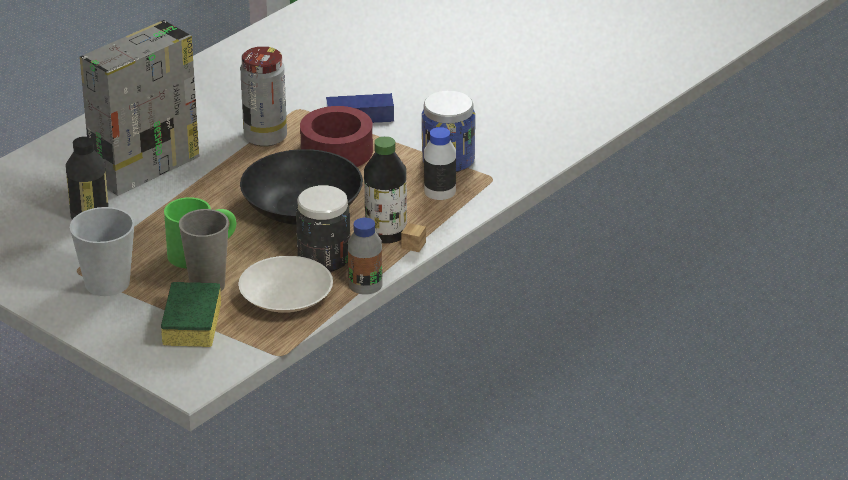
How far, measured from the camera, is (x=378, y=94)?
13.162 feet

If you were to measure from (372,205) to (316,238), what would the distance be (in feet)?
0.38

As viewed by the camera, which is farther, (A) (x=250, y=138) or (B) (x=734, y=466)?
(B) (x=734, y=466)

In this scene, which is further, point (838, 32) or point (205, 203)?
point (838, 32)

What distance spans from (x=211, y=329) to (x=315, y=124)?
0.53m

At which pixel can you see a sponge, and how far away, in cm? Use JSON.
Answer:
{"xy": [191, 314], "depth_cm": 351.8}

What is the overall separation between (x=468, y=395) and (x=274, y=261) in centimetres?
98.3

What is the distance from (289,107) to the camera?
158.91 inches

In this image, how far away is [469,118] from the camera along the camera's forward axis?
3840 mm

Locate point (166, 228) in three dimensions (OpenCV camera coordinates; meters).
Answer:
(-0.367, -0.016, 3.654)

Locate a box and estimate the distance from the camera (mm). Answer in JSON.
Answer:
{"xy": [141, 104], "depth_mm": 3782}

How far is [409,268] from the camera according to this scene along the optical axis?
12.034 feet

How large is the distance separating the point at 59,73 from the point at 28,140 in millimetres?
272

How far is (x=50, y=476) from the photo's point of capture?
4.37m

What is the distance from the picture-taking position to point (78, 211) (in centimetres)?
375.5

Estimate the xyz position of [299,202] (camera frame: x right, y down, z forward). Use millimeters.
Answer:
(-176, -53, 3620)

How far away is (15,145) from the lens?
17.229ft

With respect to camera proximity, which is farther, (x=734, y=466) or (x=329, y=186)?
(x=734, y=466)

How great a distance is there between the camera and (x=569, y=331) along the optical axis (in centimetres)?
471.1
